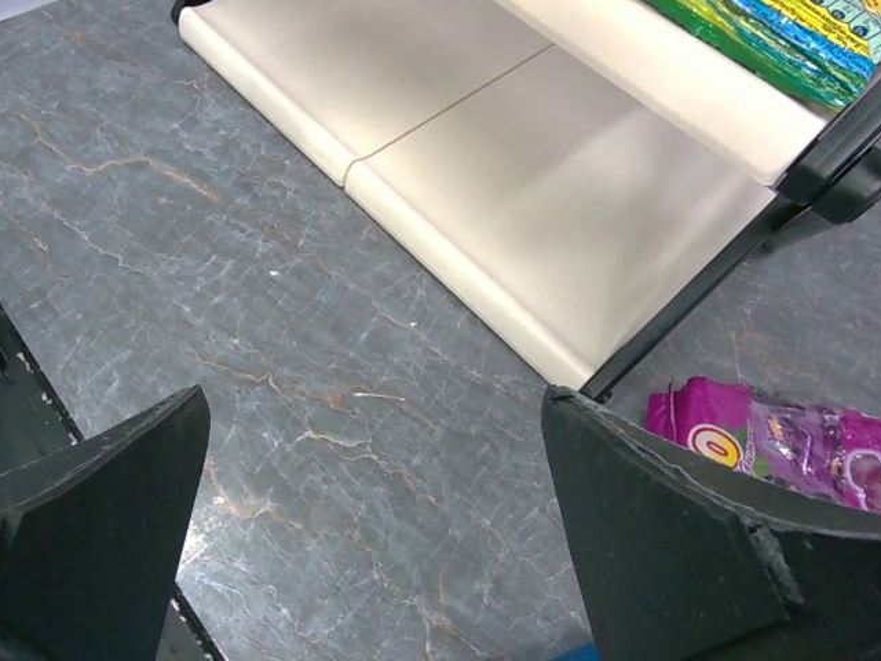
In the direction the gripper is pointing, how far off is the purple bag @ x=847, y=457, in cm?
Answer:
7.3 cm
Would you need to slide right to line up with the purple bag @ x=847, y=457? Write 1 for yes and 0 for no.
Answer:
1
